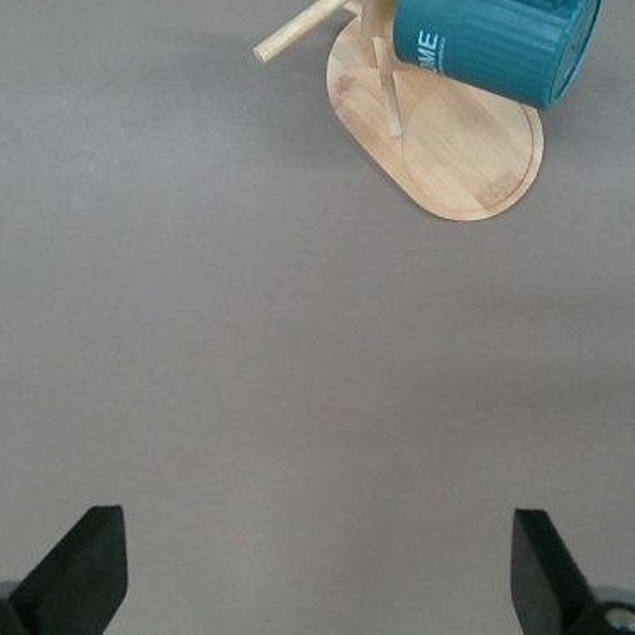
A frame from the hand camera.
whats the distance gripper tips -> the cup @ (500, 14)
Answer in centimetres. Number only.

29.0

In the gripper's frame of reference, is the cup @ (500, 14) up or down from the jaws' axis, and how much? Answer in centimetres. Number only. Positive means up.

19.6

